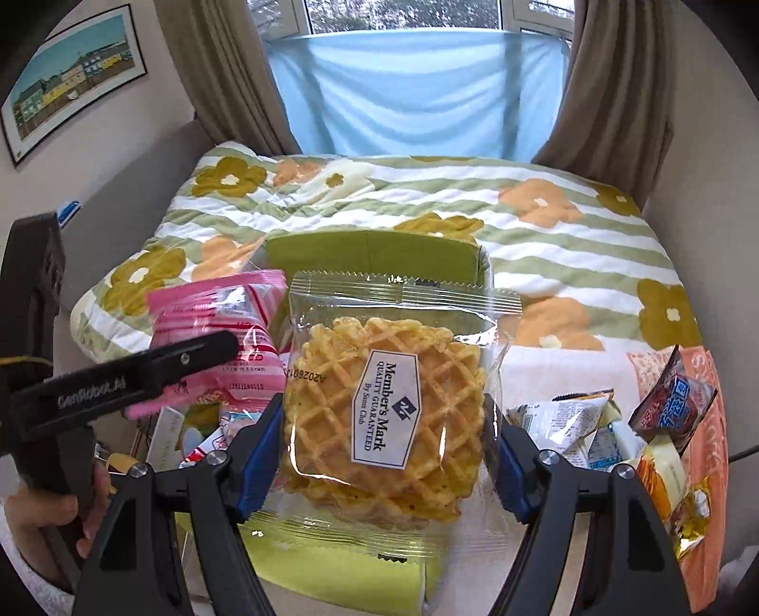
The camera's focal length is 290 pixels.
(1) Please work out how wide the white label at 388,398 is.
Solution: 0.9 inches
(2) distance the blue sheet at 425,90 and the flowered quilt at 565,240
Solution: 35.2 inches
